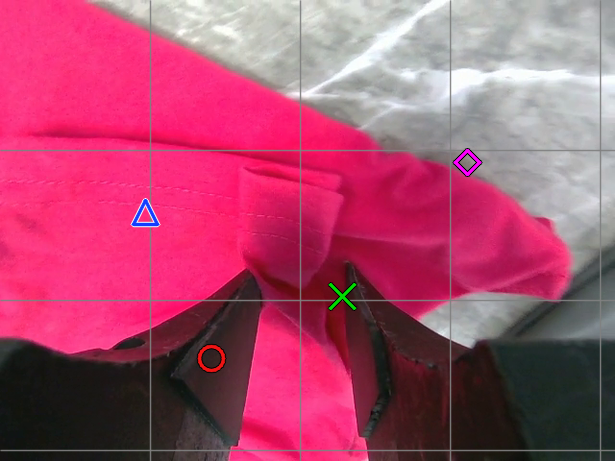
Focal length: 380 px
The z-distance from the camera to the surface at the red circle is 0.083 m.
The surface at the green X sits 0.153 m from the camera.
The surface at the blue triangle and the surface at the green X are 0.080 m apart.
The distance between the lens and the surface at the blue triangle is 0.125 m.
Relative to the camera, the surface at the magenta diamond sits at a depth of 0.145 m.
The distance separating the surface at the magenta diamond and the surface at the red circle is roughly 0.116 m.
